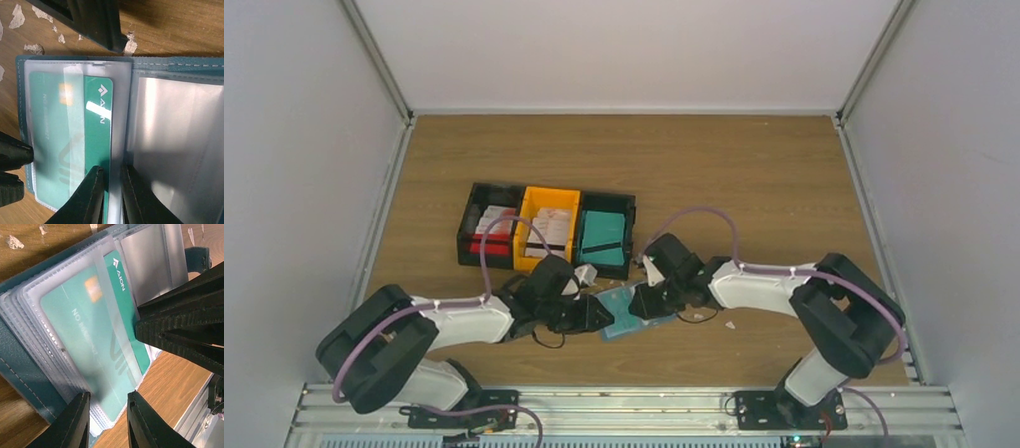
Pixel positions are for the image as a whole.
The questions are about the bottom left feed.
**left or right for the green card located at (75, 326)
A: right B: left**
B

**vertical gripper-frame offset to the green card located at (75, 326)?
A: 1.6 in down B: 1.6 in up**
B

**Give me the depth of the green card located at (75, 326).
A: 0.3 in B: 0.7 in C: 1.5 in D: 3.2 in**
D

